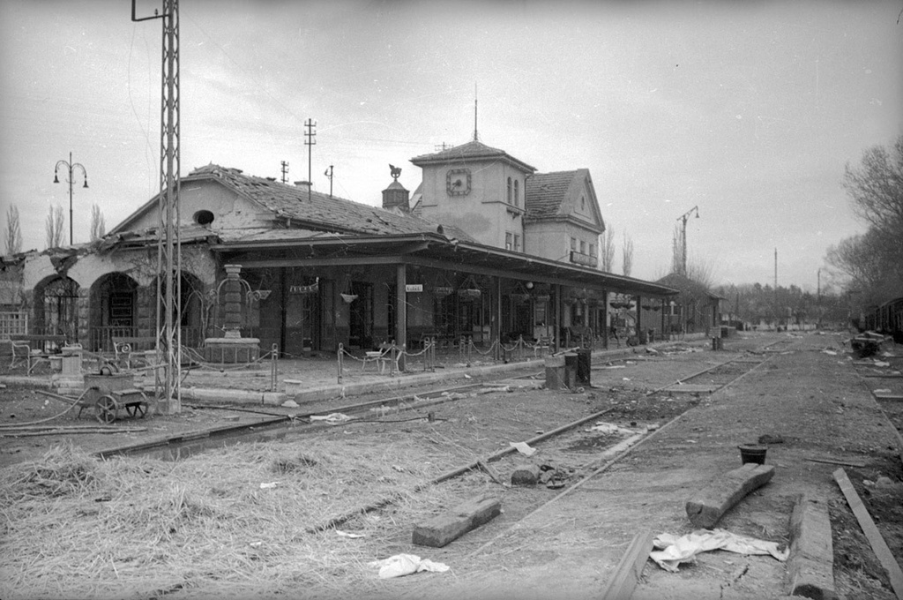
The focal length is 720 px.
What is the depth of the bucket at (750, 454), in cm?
831.2
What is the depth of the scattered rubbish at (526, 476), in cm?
815.6
